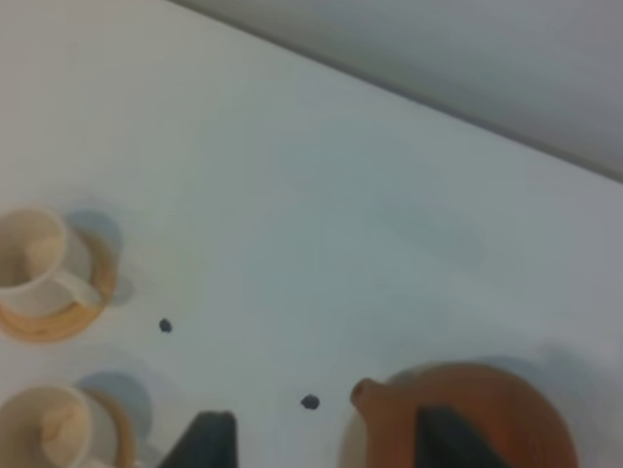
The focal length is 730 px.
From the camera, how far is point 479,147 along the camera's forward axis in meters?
0.43

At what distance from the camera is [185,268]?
0.42 metres

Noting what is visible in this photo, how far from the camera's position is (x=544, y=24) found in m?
0.40

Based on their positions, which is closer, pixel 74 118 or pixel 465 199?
pixel 465 199

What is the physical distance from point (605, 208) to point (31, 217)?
314mm

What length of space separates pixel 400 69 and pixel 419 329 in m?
0.19

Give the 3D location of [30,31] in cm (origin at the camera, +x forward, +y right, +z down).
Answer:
(52.4, -19.9, -14.3)

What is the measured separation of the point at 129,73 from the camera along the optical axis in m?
0.49

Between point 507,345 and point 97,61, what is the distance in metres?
0.33

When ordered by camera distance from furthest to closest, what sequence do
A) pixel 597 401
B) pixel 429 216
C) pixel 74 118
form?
pixel 74 118 > pixel 429 216 > pixel 597 401

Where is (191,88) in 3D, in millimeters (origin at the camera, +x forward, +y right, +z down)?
(483, -79, -96)

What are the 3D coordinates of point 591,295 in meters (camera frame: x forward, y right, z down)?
(0.384, 0.145, 0.032)

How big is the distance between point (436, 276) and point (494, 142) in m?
0.10

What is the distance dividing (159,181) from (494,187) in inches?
7.88

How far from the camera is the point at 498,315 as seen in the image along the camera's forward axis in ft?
1.26

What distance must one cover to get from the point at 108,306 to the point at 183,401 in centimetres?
7.5

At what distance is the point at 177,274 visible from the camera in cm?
41.9

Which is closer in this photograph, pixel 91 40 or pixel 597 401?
pixel 597 401

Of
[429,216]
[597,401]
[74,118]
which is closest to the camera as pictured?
[597,401]

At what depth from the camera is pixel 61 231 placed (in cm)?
39.0

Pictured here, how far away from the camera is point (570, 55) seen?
1.348 ft

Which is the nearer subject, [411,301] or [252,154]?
[411,301]

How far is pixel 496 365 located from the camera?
14.62 inches
